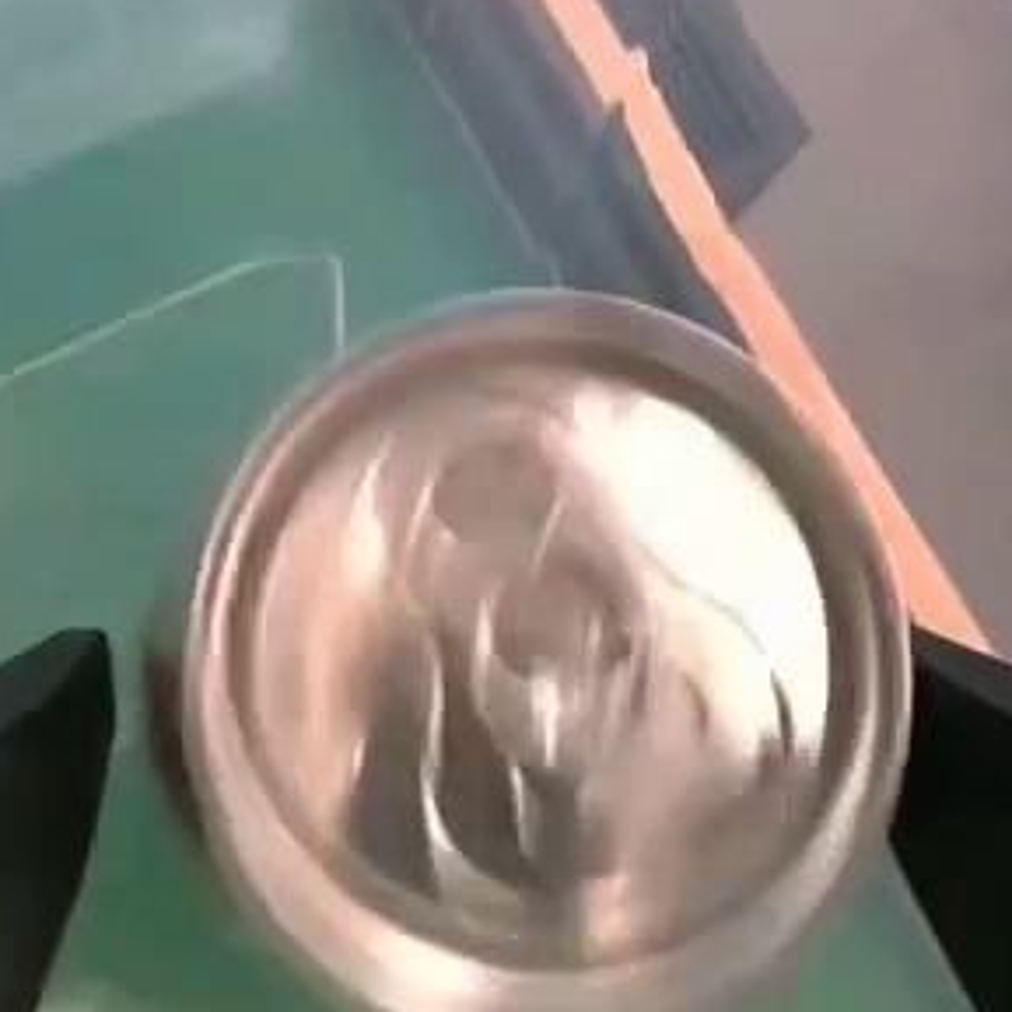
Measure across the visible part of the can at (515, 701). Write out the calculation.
Physical size: about 6.5 cm
Edge pixels: (301, 958), (772, 393)
Apparent size = sqrt((772 - 301)^2 + (958 - 393)^2) = 736 px
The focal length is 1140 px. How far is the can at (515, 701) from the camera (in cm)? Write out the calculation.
Distance = focal length * physical size / apparent size = 1140 * 6.5 / 736 = 10.1 cm
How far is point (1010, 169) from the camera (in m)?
0.26
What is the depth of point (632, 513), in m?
0.10
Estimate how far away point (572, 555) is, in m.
0.10
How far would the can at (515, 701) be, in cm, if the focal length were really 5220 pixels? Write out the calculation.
Distance = focal length * physical size / apparent size = 5220 * 6.5 / 736 = 46.1 cm
